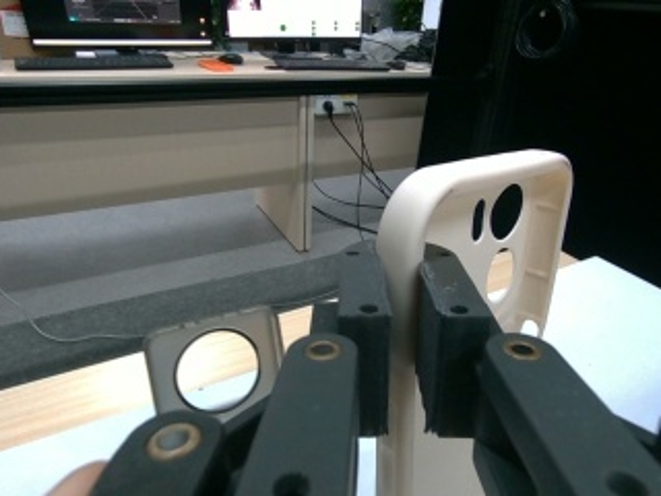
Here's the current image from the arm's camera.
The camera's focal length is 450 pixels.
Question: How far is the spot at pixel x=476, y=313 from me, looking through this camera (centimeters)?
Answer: 8 centimetres

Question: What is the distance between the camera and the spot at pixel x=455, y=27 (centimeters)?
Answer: 134 centimetres

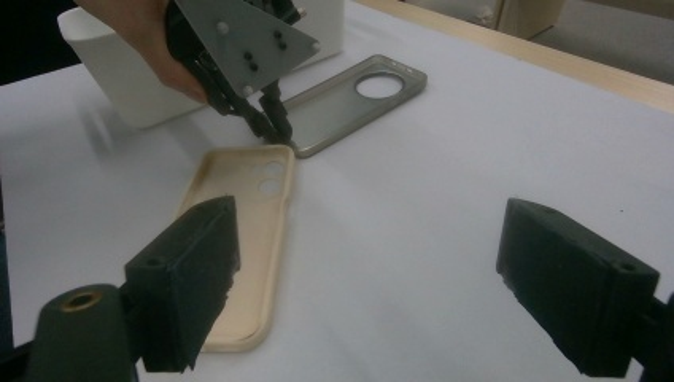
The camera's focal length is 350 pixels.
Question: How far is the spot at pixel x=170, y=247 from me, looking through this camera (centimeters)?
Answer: 7 centimetres

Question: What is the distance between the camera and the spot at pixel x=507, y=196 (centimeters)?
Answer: 25 centimetres

